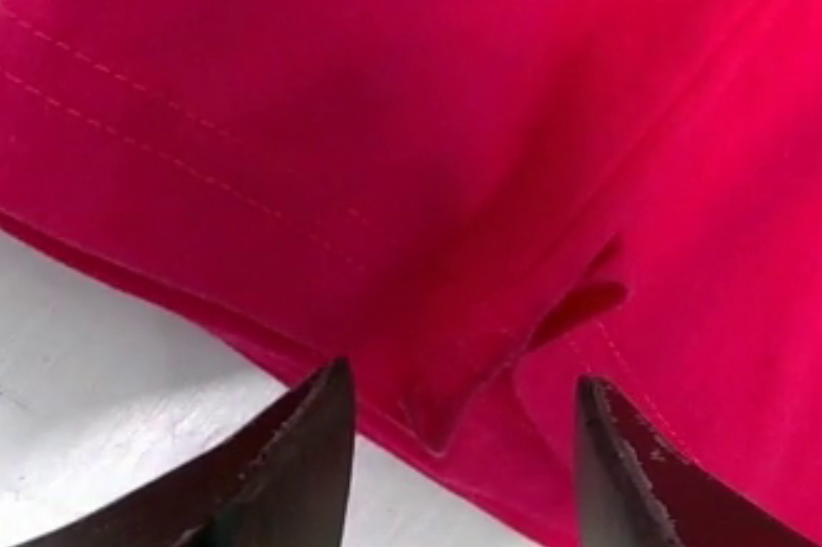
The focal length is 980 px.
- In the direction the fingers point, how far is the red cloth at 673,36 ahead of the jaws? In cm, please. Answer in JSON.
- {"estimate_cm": 4.7}
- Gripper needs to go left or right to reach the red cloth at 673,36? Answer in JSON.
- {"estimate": "right"}
